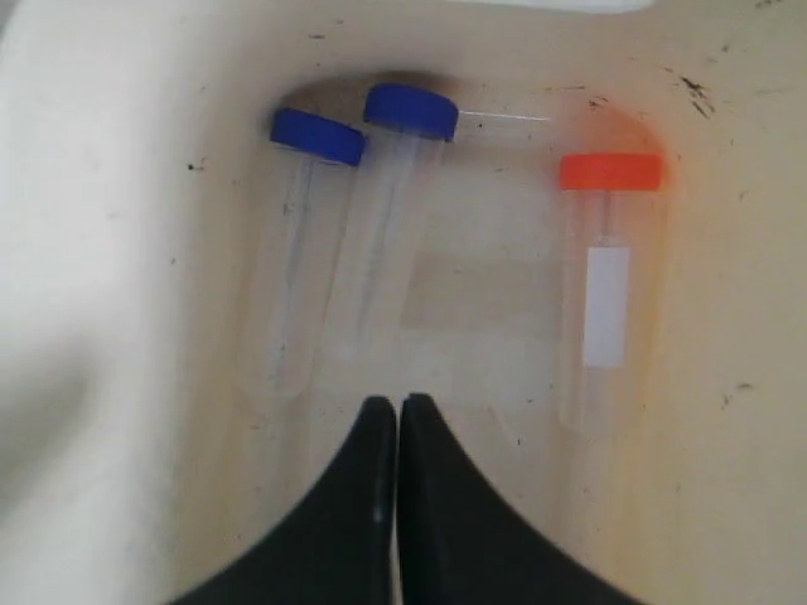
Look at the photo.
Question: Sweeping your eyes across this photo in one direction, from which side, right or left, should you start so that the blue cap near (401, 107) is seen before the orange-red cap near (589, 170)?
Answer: left

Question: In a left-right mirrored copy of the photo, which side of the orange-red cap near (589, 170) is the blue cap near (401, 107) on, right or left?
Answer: right

